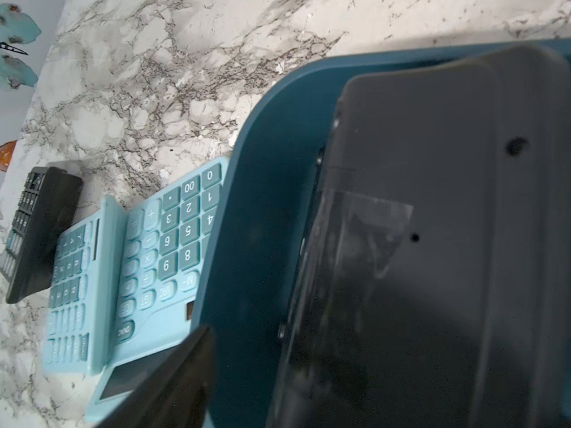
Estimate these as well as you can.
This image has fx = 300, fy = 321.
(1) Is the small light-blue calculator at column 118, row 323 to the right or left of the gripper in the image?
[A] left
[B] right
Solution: [A] left
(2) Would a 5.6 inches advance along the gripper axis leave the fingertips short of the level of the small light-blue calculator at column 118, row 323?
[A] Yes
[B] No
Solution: [B] No
